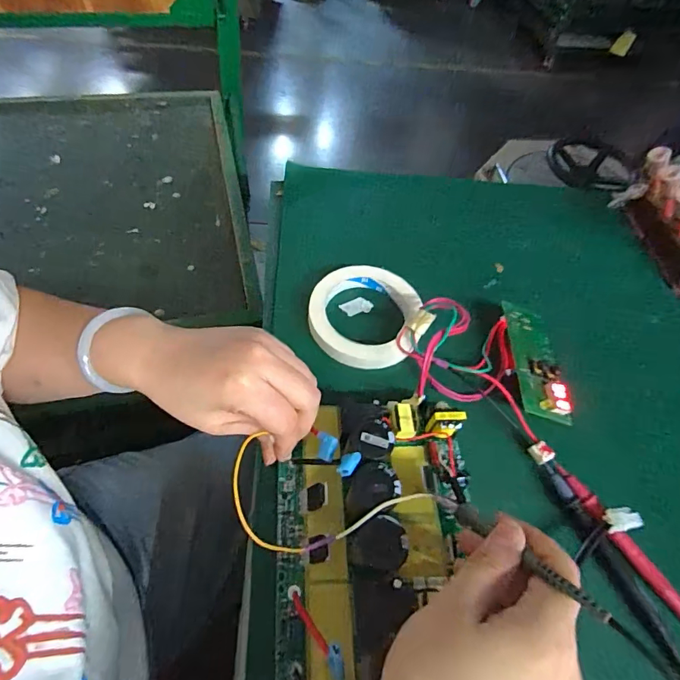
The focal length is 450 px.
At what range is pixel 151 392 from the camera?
283 mm

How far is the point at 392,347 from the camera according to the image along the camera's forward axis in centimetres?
39.2

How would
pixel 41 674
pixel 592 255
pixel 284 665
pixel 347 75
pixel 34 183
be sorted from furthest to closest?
pixel 347 75 > pixel 34 183 > pixel 592 255 > pixel 284 665 > pixel 41 674

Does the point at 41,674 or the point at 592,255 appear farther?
the point at 592,255

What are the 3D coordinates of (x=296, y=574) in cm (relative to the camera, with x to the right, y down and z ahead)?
(-3.0, 15.2, 30.2)

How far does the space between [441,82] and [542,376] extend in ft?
6.60

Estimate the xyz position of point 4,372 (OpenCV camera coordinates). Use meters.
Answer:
(-0.252, 0.023, 0.318)

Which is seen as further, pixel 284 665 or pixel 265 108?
pixel 265 108

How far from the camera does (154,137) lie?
0.73 meters

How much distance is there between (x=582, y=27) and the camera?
218.2 cm

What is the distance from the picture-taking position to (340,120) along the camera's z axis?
1.92 m

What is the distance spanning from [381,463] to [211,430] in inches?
4.49

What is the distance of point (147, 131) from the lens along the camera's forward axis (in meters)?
0.73

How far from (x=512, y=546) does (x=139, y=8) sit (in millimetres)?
835

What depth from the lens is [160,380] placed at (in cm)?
27.6

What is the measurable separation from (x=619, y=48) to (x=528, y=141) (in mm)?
1831

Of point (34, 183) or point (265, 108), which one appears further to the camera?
point (265, 108)

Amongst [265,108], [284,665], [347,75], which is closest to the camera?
[284,665]

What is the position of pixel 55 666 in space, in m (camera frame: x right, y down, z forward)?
(-0.151, 0.171, 0.235)

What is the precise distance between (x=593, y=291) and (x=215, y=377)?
441mm

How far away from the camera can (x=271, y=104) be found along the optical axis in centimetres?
188.7

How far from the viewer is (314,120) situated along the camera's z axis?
6.238ft

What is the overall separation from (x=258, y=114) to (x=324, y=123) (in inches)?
11.31
